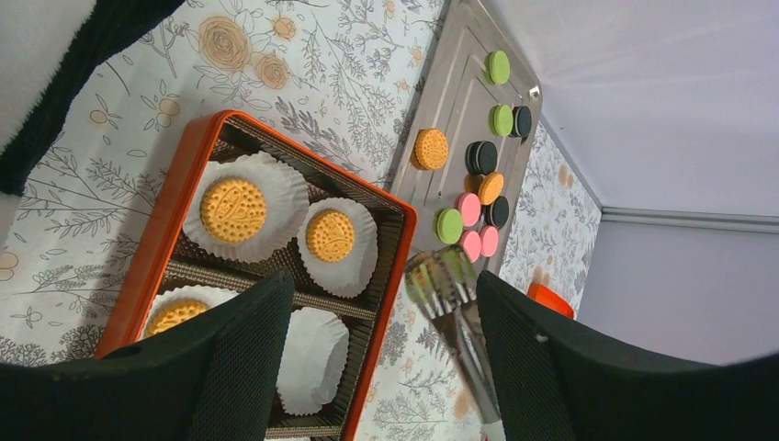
Q1. Would a person facing the camera need to reach to their left to get the orange box at (174,265)?
A1. No.

Q2. Suppose the orange box at (174,265) gets nudged to the right in the picture; would it end up more centred?
A2. Yes.

Q3. Suppose the pleated white paper liner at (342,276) stays put and the gripper edges right from the camera's view. Does the gap between them shrink?
A3. No.

